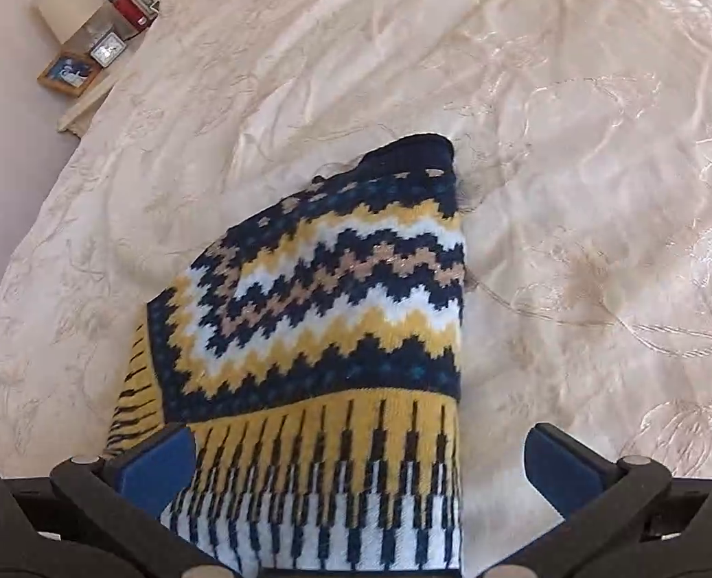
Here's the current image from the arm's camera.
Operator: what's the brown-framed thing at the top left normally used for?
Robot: displaying a photo
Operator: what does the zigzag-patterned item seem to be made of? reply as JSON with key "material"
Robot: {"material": "knitted yarn"}
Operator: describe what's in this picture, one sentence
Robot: A folded knit garment with navy, yellow, white and pinkish zigzags lies on a cream embroidered bedspread between two gripper fingers, with a few framed items at the top left.
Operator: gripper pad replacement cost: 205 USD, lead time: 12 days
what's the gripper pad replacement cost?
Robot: 205 USD
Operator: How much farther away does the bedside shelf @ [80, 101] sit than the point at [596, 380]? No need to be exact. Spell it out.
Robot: One hundred twenty-three centimetres
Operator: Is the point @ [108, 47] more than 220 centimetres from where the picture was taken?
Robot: No
